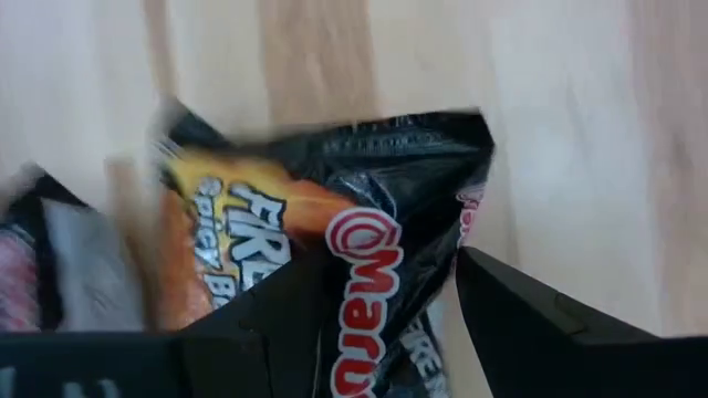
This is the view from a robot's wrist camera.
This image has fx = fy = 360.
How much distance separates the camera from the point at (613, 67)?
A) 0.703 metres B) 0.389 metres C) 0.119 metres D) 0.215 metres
C
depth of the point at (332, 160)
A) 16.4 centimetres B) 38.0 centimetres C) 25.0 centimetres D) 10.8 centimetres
D
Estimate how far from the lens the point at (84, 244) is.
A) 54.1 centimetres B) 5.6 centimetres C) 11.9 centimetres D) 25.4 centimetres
C
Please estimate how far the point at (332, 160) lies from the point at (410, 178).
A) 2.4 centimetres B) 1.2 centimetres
A
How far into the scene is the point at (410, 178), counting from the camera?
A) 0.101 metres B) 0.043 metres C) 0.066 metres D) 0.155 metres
A
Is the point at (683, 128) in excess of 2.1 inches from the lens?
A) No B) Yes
B
